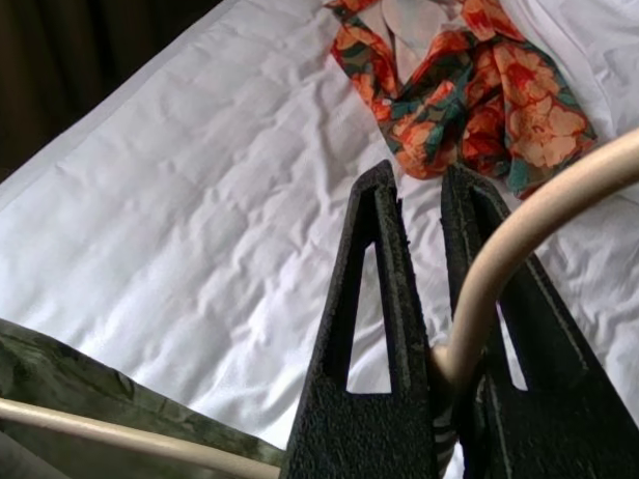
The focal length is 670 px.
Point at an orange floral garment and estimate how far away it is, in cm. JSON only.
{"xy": [481, 111], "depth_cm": 81.0}
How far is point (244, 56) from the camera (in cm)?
93.8
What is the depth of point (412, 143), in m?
0.836
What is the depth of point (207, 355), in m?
0.675
